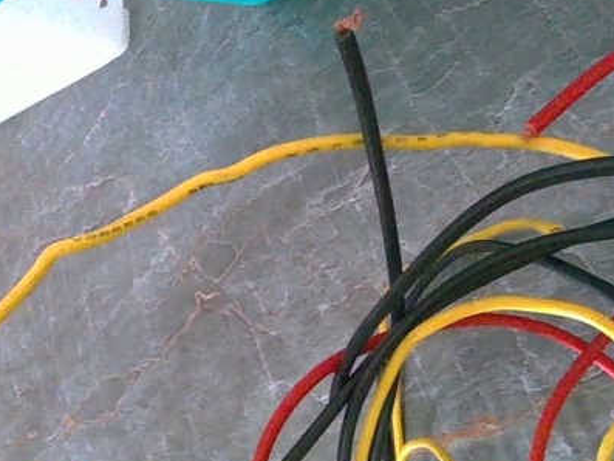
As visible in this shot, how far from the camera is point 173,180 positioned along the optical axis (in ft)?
0.884

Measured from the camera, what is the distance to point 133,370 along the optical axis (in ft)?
0.918

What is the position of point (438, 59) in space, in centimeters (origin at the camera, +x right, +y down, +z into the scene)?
(4.1, -5.3, 18.9)

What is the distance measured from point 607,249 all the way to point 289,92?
126 millimetres

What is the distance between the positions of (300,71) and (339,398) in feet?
0.407

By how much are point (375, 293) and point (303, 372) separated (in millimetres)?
42

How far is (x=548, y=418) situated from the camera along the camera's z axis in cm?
15.7

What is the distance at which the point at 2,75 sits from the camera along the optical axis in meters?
0.264

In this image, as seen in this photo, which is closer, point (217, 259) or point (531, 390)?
point (531, 390)

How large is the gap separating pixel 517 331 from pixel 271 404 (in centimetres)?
9.9

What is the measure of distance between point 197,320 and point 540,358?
5.64 inches

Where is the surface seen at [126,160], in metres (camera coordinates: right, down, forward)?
(-0.086, -0.033, 0.294)

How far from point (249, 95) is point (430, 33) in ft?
0.261

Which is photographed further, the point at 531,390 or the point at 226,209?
the point at 226,209

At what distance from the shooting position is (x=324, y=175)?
21.6 cm

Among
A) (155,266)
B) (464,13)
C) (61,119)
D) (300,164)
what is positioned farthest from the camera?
(61,119)

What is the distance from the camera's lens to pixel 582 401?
154mm

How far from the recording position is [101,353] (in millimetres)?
299

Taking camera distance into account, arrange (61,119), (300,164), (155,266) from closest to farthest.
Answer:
(300,164), (155,266), (61,119)

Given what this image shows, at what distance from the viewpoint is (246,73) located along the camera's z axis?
0.802ft

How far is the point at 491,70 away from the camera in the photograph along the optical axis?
17.8 cm

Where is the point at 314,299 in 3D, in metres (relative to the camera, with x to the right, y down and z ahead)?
(0.003, 0.025, 0.214)

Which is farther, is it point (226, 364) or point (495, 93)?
point (226, 364)
